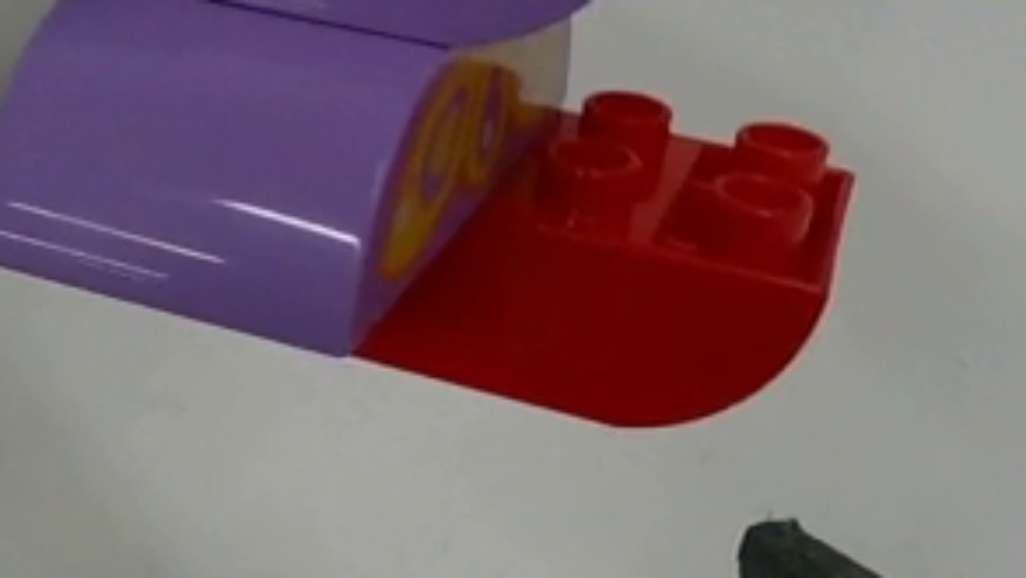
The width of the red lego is 0.03 meters.
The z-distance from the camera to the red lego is 0.12 meters.
